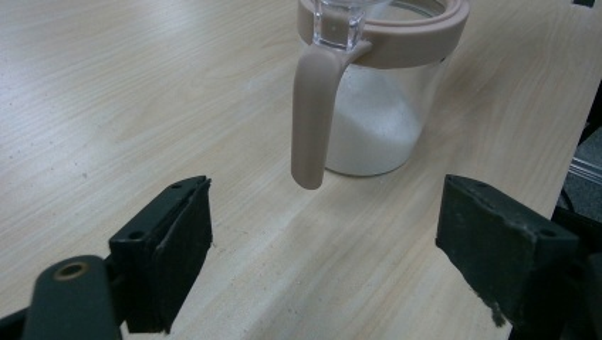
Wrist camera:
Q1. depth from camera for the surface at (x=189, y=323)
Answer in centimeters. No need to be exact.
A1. 14

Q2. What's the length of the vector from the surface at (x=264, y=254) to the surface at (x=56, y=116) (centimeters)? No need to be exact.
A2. 19

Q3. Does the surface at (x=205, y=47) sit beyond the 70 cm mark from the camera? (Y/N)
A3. N

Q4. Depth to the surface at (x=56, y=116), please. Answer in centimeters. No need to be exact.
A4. 23

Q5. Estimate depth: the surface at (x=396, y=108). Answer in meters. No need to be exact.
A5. 0.16

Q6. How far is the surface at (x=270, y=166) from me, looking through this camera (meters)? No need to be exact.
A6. 0.20

